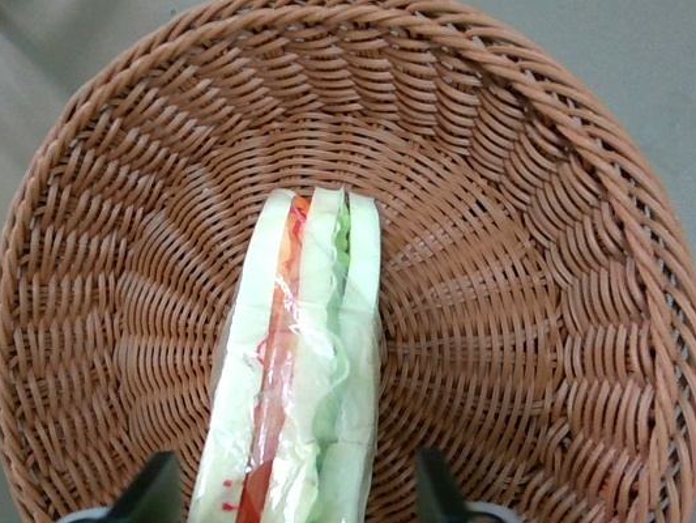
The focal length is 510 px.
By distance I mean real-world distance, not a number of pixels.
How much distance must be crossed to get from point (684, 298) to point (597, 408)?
52 mm

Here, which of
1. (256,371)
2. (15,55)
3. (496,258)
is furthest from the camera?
(15,55)

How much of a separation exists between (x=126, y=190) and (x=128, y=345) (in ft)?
0.266

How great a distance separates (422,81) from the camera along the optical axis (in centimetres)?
20.5

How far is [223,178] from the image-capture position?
0.251 meters

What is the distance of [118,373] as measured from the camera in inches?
10.41

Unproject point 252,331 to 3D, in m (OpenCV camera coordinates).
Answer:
(-0.031, 0.023, 0.165)

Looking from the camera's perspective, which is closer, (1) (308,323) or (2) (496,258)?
(1) (308,323)

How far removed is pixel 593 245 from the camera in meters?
0.185

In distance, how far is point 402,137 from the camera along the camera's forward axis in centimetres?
23.3

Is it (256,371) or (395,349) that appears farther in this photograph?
(395,349)

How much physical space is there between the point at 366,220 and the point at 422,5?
3.15 inches

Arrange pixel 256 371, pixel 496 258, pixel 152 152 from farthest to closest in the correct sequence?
pixel 152 152 → pixel 496 258 → pixel 256 371

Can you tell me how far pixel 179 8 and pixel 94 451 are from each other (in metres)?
0.239

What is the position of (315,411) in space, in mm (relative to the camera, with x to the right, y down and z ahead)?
(-10, 44, 147)

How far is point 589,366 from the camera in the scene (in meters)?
0.196

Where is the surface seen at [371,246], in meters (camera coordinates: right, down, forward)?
(0.009, -0.006, 0.197)

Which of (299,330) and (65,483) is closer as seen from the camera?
(299,330)

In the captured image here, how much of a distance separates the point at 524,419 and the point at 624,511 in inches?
2.01

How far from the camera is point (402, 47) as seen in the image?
0.649 ft

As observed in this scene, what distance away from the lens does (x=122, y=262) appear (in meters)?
0.265

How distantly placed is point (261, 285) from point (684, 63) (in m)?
0.199

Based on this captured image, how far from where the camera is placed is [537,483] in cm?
20.7
